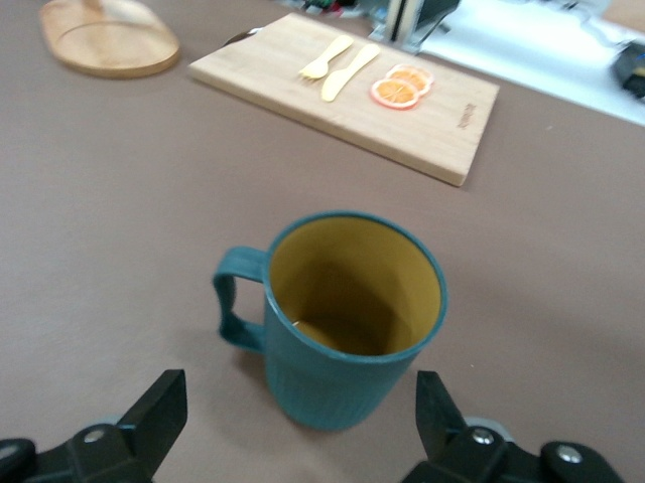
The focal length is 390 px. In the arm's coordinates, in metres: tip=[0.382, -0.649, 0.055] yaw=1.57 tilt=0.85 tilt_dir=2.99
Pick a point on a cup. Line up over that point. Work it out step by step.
Cup: pixel (348, 322)
Going straight down, the gripper lands at: (288, 440)
Error right in the image ≈ 0.036 m
Error up in the image ≈ 0.073 m
Image right, in the arm's axes = (cos(yaw), sin(yaw)) = (cos(1.57), sin(1.57)) = (0.001, 1.000)
Image up, in the arm's axes = (-sin(yaw), cos(yaw)) = (-1.000, 0.001)
Move = error right × image right + error up × image up = 0.036 × (0.001, 1.000) + 0.073 × (-1.000, 0.001) = (-0.073, 0.036) m
Target = tip + move = (0.382, -0.649) + (-0.073, 0.036) = (0.309, -0.613) m
Distance to move = √((-0.073)² + 0.036²) = 0.081 m
Lined up already (within 0.02 m)? 0.081 ≥ 0.02, so no
